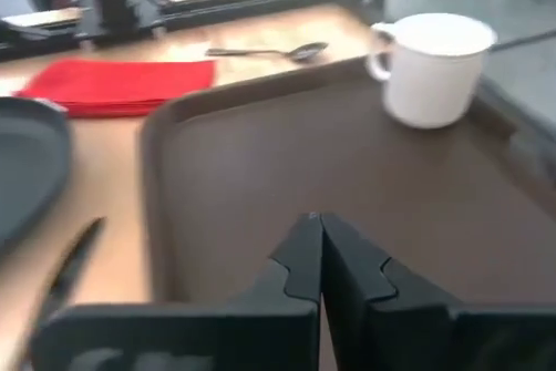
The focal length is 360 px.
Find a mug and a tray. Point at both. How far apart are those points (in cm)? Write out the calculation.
Mug: pixel (432, 68), depth ~ 32.4 cm
Tray: pixel (377, 184), depth ~ 32.3 cm
Offset in the image plane ~ 11.7 cm
Depth offset = 32.4 - 32.3 = 0.1 cm
Distance = sqrt(offset in the image plane**2 + depth offset**2) = sqrt(11.7**2 + 0.1**2) = 11.7 cm
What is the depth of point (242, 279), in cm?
26.2
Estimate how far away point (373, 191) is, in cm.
31.8
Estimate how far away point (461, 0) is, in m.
2.835
